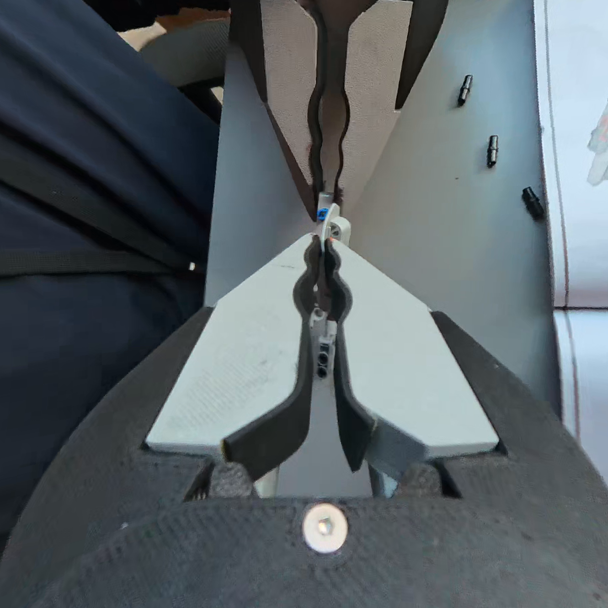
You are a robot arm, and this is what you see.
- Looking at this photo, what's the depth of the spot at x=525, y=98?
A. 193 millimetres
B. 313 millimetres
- A
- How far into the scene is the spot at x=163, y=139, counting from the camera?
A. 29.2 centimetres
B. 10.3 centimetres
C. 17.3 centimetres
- A
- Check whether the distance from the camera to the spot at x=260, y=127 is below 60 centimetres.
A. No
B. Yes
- B
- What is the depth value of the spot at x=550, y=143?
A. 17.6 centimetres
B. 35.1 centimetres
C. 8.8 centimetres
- A
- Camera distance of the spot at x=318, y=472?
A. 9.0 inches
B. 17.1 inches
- A
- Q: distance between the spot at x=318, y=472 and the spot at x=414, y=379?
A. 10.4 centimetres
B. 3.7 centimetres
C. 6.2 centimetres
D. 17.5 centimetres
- D
